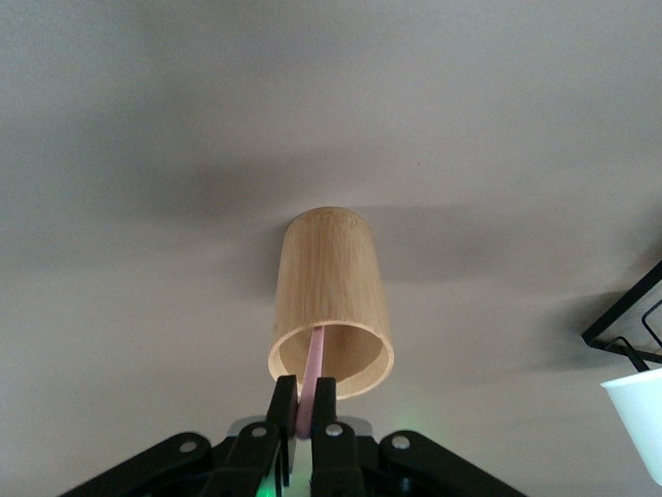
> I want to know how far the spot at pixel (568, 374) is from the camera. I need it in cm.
I'd estimate 47.8 centimeters.
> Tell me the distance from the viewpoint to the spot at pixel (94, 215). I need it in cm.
Around 32.5 centimeters.
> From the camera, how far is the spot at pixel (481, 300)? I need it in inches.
I'd say 15.6 inches.
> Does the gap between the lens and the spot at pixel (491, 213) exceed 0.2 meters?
Yes
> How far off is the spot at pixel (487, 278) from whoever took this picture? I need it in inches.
Estimated at 14.9 inches.
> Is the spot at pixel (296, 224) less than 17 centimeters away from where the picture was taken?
No
